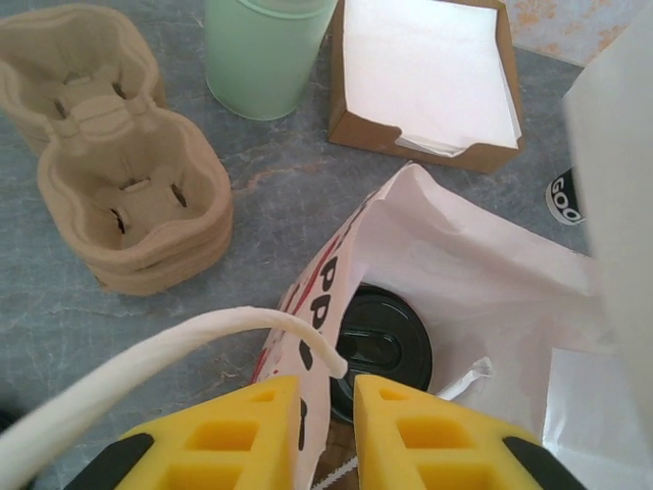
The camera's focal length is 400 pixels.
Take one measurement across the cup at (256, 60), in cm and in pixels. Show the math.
Real size ≈ 10.3 cm
Endpoints: (206, 60), (314, 60)
Apparent size = 314 - 206 = 108 px
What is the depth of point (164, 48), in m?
0.41
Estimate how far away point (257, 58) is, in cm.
33.5
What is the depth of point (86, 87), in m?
0.32
